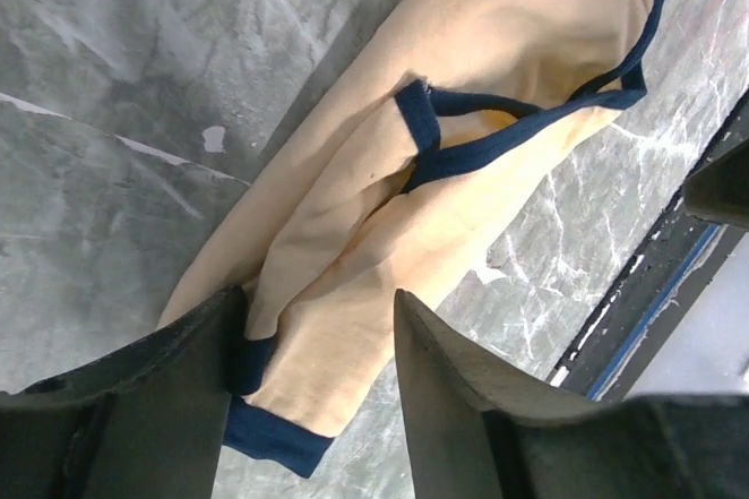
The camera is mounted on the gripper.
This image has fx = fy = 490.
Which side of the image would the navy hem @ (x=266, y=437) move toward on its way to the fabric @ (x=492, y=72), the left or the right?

Right.

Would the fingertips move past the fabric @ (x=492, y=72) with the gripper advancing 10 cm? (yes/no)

Yes.

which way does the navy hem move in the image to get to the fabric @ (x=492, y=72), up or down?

Up.

